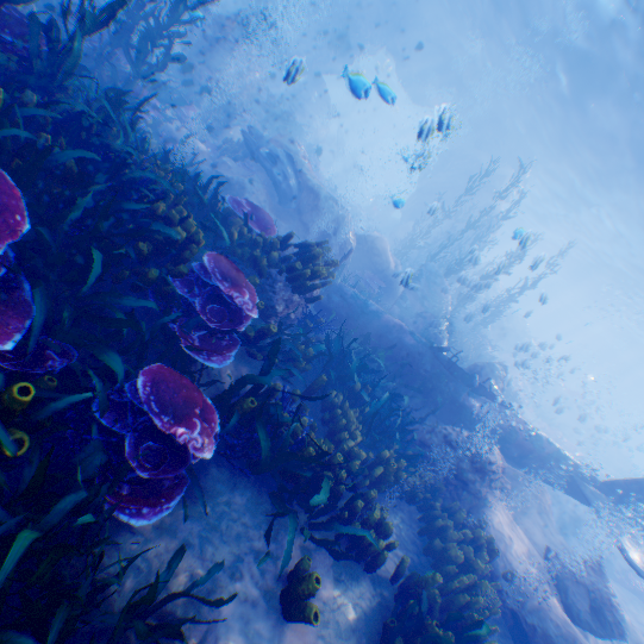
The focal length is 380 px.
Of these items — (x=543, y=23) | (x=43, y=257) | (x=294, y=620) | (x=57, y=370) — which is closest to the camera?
(x=57, y=370)

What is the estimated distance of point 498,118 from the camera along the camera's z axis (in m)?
26.4

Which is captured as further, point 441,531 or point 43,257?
point 441,531

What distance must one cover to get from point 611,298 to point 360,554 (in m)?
48.2

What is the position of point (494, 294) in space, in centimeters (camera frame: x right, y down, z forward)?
(1525, -238, 3278)

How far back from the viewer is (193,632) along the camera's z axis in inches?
123

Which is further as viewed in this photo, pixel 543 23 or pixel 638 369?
pixel 638 369

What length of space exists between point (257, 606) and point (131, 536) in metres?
1.37

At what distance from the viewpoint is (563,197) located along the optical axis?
1170 inches

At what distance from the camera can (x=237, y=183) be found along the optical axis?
11.6 metres

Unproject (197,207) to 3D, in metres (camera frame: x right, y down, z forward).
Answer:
(-2.13, -1.96, 6.68)

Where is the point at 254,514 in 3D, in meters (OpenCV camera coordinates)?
(-0.75, 2.17, 4.31)

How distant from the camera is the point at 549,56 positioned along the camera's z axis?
17.6 metres

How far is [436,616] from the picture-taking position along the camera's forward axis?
16.2 feet

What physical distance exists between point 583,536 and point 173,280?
804 inches

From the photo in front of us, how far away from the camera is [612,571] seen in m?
16.1

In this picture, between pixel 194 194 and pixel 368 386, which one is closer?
pixel 194 194

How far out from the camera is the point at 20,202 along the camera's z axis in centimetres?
307

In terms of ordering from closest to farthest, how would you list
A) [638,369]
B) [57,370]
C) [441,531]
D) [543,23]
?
[57,370]
[441,531]
[543,23]
[638,369]

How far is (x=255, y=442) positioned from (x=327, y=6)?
106 ft

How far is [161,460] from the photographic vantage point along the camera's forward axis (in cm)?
334

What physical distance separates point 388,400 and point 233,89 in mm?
16244

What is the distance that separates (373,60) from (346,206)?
3364cm
